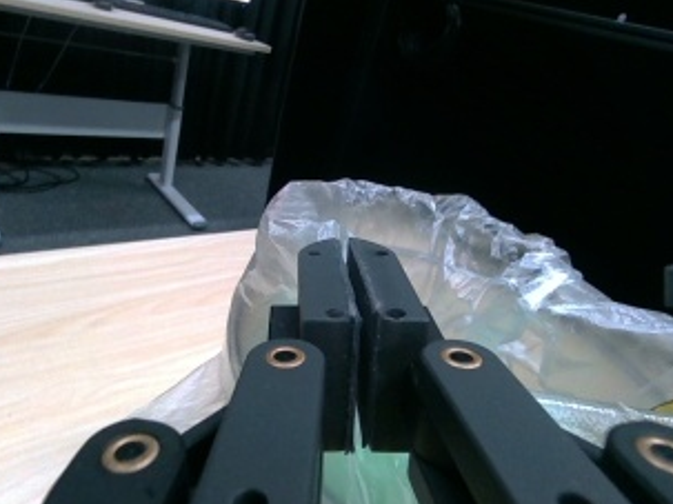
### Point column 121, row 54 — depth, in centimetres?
197.4

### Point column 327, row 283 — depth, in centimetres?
9.3

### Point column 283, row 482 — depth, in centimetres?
4.9

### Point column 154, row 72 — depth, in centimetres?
209.7

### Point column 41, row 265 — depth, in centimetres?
39.9

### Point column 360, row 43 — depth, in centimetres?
161.1

